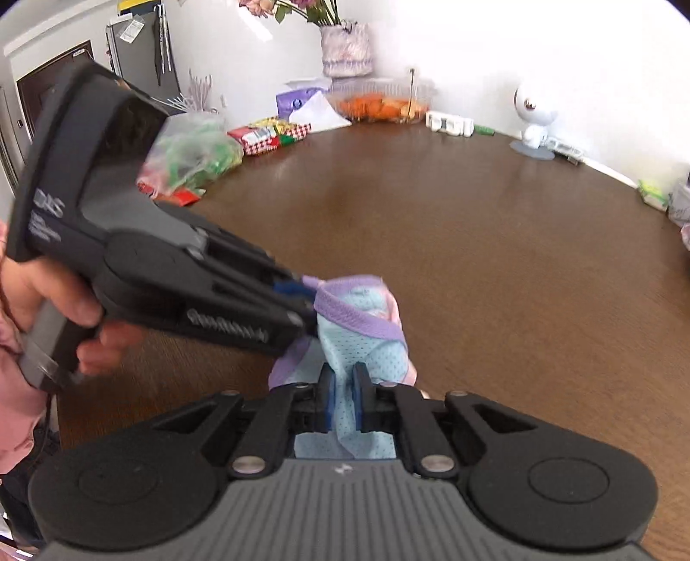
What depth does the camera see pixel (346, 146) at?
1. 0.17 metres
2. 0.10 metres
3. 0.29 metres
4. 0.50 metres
4. 0.50 metres
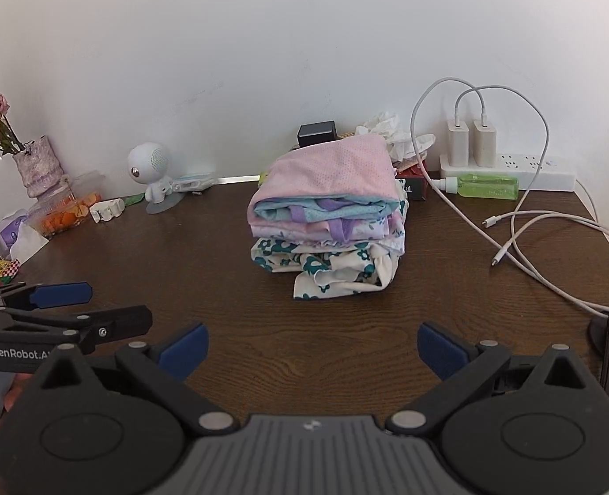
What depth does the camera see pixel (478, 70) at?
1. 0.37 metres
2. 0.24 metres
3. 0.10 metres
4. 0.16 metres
1. 0.37 metres
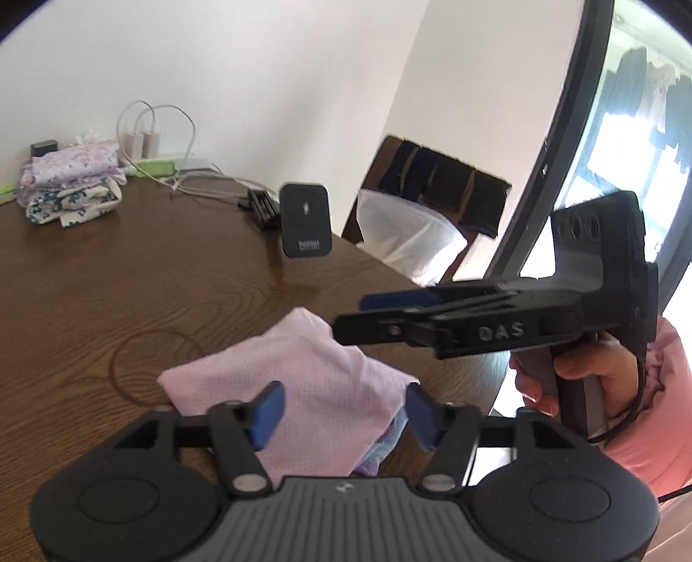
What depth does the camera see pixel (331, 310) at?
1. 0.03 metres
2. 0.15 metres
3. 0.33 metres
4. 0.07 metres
3. 0.33 metres
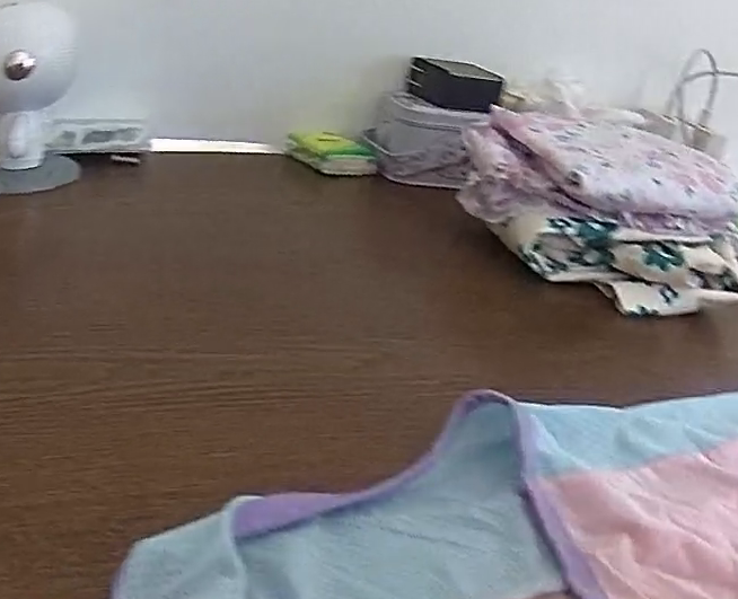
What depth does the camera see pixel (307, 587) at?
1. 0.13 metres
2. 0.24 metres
2. 0.24 metres
